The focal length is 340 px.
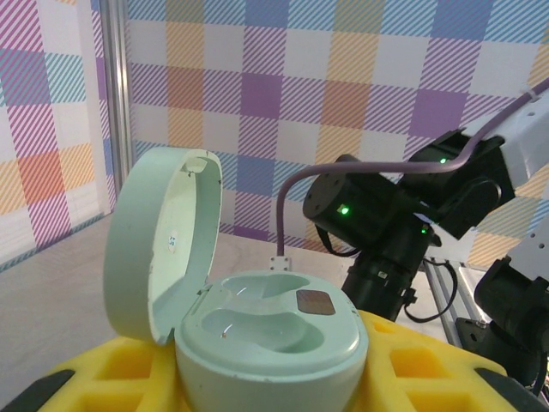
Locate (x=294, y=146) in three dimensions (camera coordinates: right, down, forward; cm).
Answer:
(5.4, -13.1, 73.1)

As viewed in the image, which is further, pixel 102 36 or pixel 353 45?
pixel 102 36

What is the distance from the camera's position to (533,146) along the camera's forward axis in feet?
0.93

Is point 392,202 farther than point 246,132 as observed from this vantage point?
No

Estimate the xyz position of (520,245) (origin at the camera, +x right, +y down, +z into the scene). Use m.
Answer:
(0.290, 0.045, 0.385)

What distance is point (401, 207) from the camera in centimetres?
29.6

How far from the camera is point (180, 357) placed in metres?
0.06

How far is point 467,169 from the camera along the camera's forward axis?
27.5 centimetres

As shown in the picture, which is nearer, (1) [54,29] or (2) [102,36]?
(1) [54,29]

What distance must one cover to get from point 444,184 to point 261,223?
22.19 inches

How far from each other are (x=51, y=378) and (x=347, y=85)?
690mm

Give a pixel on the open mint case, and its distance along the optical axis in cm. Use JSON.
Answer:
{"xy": [266, 331], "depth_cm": 6.9}

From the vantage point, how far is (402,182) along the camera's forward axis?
0.34 metres

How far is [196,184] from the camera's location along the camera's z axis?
93 mm

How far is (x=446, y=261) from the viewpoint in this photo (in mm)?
718

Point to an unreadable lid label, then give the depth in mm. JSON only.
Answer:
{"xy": [171, 241], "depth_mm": 86}

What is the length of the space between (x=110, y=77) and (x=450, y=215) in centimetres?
75.7

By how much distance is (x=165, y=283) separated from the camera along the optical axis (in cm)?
8.1

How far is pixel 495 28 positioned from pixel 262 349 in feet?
2.39
